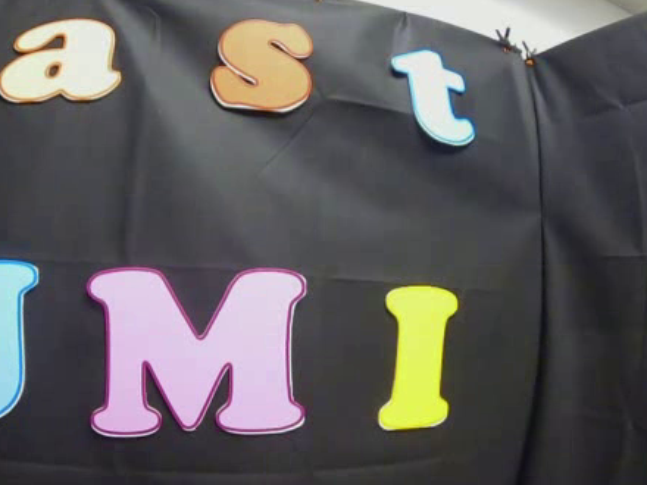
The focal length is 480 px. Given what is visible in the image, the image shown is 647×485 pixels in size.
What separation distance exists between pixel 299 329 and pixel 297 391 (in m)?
0.12

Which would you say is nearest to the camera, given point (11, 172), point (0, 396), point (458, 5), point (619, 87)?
point (0, 396)

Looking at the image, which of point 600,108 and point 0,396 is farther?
point 600,108

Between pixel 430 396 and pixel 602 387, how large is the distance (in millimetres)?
396

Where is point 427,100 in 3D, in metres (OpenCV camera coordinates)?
(0.239, -0.371, 1.033)

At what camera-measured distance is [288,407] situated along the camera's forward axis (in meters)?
0.78

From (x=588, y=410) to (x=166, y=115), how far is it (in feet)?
3.58

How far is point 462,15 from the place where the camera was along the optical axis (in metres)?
1.17

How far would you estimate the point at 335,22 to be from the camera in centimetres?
101.2

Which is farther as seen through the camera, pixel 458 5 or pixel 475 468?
pixel 458 5

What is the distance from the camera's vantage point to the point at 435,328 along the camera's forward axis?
916 mm

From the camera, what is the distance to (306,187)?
89.1cm

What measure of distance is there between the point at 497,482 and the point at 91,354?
904 millimetres

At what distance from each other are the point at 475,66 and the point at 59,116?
96.9cm

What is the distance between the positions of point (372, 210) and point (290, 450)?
1.739 feet

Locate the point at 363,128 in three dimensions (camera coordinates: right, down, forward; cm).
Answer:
(8.7, -26.9, 96.4)

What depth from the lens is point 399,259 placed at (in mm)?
921

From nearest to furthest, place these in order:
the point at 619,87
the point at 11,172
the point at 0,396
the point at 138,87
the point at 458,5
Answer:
the point at 0,396 → the point at 11,172 → the point at 138,87 → the point at 619,87 → the point at 458,5

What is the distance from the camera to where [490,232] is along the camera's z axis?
101.6 centimetres

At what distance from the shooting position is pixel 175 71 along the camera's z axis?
2.793ft

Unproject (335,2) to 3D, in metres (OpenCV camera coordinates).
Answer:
(0.053, -0.669, 1.027)

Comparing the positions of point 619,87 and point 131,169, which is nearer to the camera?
point 131,169

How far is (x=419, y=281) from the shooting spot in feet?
3.04
